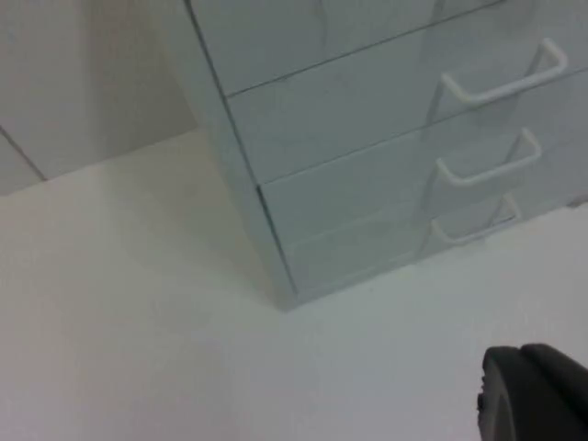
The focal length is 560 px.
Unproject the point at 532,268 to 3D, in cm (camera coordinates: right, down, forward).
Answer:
(20.2, 3.3, 48.7)

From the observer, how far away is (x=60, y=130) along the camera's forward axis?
590 millimetres

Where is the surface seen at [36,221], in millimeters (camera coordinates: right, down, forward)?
(-280, -9, 609)

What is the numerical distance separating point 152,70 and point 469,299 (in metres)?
0.377

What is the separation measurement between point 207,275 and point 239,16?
1.042 ft

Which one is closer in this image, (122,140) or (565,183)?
(565,183)

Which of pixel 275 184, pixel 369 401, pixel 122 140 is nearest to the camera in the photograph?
pixel 275 184

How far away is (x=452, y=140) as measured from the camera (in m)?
0.383

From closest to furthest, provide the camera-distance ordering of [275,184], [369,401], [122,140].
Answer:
[275,184] → [369,401] → [122,140]

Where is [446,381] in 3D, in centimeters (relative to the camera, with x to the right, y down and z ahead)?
(11.6, 11.8, 44.3)

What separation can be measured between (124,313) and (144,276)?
0.135ft

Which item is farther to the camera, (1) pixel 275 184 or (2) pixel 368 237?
(2) pixel 368 237

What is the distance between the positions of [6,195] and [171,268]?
235mm

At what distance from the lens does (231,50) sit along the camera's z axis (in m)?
0.269

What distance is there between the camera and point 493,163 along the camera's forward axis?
0.419 m

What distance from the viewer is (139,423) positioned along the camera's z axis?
0.464 meters

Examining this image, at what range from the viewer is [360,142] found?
35.5 cm

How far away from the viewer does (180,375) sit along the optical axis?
1.580 ft

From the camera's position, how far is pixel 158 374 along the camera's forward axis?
1.593ft

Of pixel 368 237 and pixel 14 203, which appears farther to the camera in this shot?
pixel 14 203

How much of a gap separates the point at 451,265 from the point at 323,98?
246mm

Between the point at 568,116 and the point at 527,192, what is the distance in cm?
8.5

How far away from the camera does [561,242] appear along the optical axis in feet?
1.631
